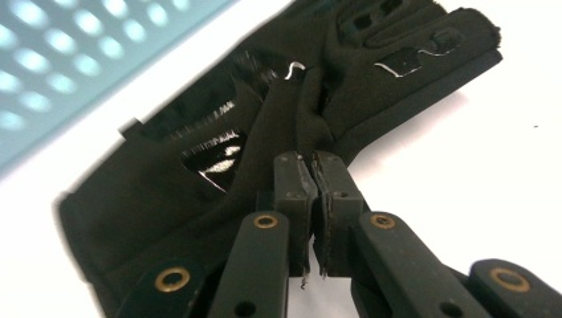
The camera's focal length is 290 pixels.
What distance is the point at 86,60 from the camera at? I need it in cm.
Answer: ~14.5 cm.
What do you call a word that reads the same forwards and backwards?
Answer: A palindrome
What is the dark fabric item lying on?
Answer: The dark fabric item is lying on a white surface.
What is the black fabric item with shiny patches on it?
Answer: A black glove
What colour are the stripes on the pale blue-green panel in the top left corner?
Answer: The panel has no stripes; it has rows of light round spots.
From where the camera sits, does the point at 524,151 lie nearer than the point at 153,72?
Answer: Yes.
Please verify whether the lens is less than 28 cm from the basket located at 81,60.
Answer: Yes.
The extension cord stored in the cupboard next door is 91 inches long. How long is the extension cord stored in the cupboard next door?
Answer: The extension cord is 91 inches long.
